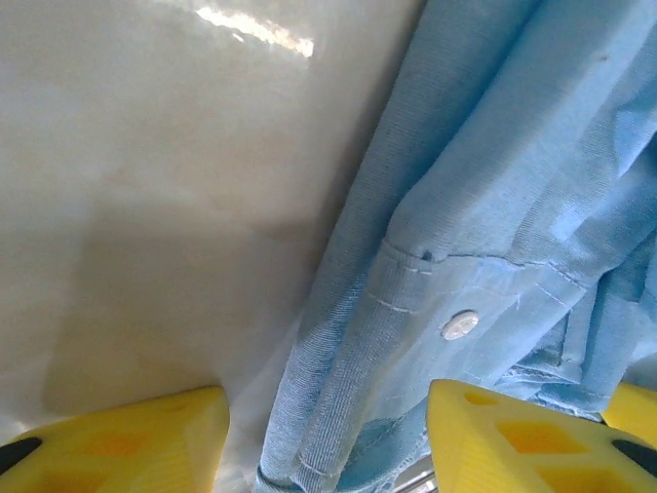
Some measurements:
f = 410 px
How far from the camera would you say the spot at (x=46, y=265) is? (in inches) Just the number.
2.1

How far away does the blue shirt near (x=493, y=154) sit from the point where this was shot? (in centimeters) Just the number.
6.4

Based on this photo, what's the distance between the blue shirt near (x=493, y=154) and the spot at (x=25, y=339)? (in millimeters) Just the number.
75

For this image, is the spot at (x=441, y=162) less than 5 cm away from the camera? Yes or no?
No

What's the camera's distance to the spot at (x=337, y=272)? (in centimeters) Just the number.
7.7

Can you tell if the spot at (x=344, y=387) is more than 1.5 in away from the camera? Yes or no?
Yes

